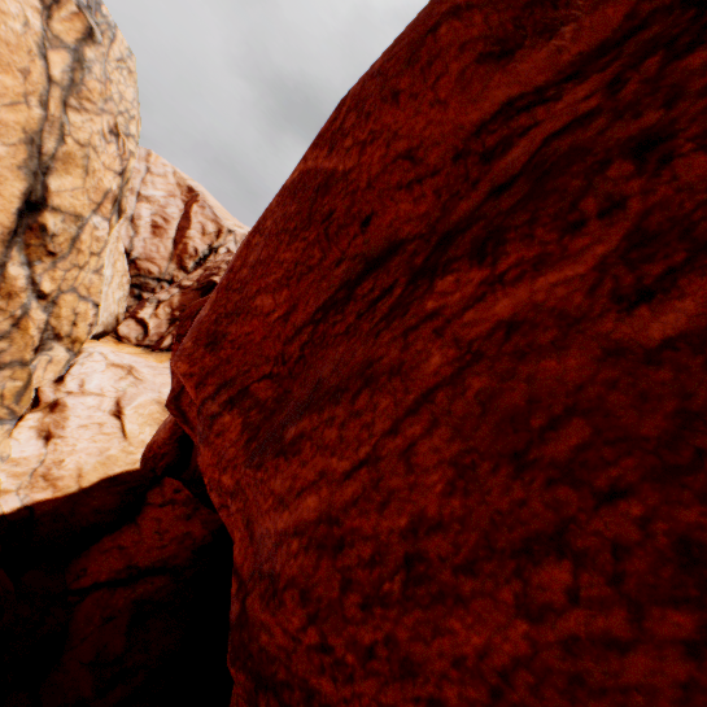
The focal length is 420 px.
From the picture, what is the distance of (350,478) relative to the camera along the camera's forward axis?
2.23 metres

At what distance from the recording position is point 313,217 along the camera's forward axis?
3.35m

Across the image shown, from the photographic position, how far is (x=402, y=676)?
1.80 meters

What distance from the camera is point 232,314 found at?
4.16 m

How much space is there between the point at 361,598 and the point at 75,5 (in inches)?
916

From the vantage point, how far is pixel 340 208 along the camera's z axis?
3130 mm

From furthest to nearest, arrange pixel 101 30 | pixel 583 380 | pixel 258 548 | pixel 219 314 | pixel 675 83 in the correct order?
1. pixel 101 30
2. pixel 219 314
3. pixel 258 548
4. pixel 675 83
5. pixel 583 380

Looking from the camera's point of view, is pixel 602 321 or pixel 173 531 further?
pixel 173 531

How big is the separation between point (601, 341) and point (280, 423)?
2.19m

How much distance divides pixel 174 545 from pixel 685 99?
66.9 ft

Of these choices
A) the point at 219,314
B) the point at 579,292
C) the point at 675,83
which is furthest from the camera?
the point at 219,314

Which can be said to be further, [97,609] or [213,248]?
[213,248]

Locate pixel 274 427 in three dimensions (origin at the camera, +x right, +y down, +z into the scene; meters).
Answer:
(-0.60, 0.56, 3.20)

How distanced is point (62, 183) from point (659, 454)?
72.7 ft

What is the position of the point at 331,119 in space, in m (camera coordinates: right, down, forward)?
(-0.18, -1.96, 3.46)

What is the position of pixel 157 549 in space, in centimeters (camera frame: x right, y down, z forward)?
(-816, 816, 1757)

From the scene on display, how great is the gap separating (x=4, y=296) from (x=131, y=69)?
579 inches

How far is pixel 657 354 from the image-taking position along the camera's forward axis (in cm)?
159

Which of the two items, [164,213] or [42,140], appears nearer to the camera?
[42,140]

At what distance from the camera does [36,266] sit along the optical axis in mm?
17650

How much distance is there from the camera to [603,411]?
163cm

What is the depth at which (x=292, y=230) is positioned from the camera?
353 cm

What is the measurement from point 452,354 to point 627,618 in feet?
4.06
